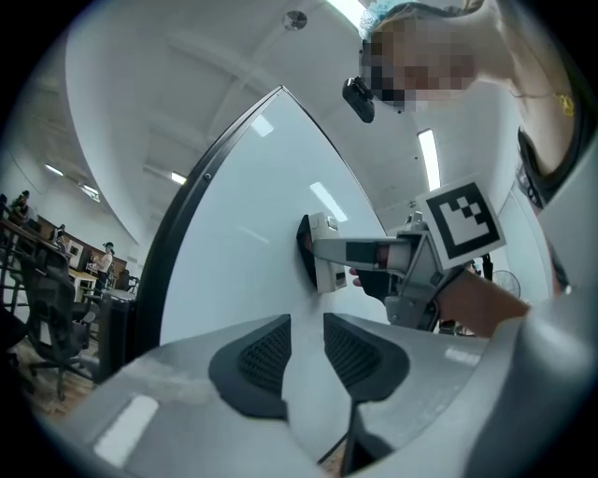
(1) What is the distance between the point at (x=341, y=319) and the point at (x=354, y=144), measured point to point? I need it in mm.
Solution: roughly 2544 mm
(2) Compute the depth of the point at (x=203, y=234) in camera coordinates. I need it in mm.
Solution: Depth: 103 mm.
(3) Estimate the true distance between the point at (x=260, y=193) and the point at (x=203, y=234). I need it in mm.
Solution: Somewhere around 83 mm.
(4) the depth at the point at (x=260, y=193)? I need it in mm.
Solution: Roughly 160 mm from the viewpoint.
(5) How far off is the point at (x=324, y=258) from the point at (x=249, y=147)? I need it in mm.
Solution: ~172 mm
